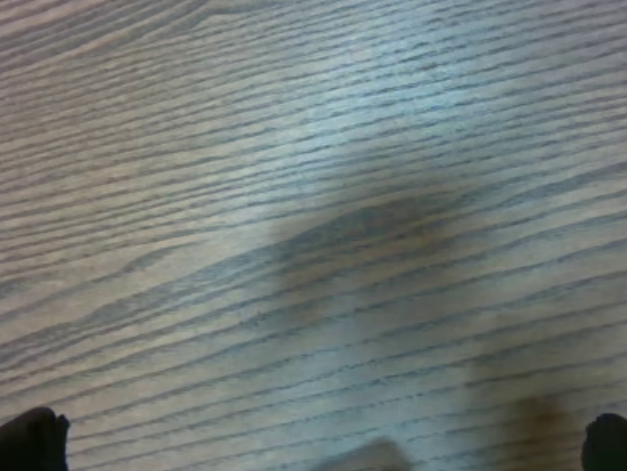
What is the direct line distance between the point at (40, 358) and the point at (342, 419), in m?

0.132 m.

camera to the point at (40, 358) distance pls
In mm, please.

225 mm.

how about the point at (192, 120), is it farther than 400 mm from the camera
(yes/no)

No.

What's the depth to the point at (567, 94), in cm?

17.6 cm.

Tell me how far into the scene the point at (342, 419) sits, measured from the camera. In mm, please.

205 mm.

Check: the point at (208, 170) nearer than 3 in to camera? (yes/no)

No.

